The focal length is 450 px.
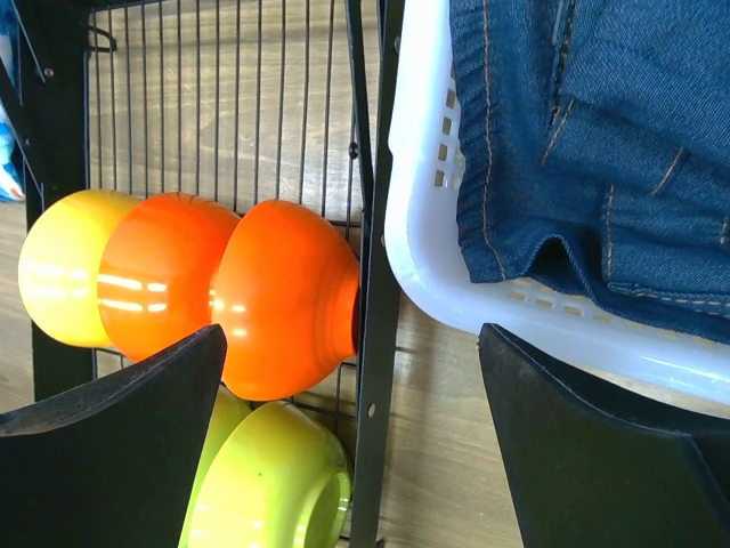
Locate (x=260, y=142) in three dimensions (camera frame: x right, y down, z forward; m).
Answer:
(-0.076, -0.095, 0.317)

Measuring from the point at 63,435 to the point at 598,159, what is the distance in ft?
0.540

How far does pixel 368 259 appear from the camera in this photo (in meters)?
0.223

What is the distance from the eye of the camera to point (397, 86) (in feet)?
0.557

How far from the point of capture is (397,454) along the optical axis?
307 mm

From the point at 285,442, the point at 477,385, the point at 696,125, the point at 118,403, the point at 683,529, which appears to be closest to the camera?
the point at 683,529

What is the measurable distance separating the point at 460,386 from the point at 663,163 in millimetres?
178

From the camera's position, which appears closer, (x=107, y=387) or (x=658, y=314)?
(x=107, y=387)

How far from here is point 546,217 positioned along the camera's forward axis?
0.194 metres

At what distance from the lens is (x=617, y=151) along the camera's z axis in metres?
0.148

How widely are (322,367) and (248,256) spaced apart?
68mm

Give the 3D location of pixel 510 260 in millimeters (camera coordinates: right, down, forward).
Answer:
(55, -6, 174)

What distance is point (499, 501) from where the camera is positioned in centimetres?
28.1

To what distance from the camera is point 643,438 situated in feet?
0.199

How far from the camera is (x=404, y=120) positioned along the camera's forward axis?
0.170 metres

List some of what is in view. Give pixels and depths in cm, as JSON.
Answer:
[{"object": "red-orange bowl", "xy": [285, 297], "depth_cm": 20.7}]

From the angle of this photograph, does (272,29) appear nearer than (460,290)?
No

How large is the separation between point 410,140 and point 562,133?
5.4 cm
